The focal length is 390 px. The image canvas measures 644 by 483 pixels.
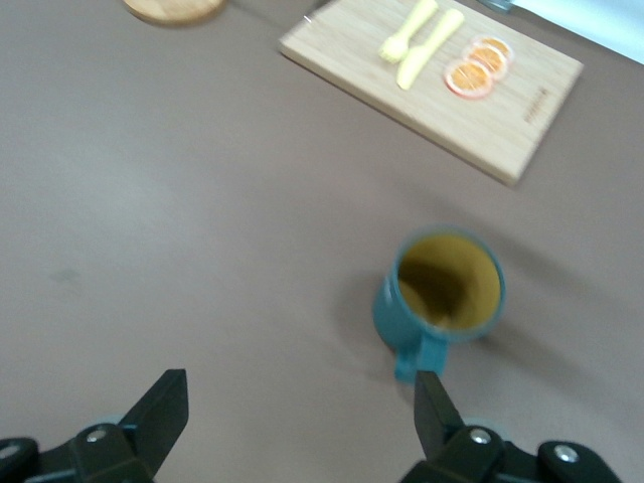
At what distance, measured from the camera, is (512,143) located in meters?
0.448

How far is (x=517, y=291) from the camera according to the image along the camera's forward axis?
38.2 cm

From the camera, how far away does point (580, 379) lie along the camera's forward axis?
0.349m

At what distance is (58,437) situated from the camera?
0.295m

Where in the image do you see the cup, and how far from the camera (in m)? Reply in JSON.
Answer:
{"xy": [442, 302], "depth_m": 0.364}

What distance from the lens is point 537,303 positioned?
0.378m

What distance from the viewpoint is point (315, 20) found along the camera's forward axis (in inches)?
20.11

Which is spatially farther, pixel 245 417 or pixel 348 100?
pixel 348 100

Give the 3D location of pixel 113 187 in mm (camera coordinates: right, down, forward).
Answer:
(-215, -59, 392)

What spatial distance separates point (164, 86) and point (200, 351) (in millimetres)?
316

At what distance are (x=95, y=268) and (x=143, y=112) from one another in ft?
0.625

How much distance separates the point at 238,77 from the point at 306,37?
0.341 feet

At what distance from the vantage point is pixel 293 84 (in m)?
0.475

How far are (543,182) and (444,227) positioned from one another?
143 millimetres

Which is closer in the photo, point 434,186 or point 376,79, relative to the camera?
point 434,186

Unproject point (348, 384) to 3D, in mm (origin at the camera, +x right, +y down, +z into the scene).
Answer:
(20, 118, 330)

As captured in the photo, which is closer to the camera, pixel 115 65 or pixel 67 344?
pixel 67 344

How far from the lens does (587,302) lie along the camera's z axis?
0.384 metres
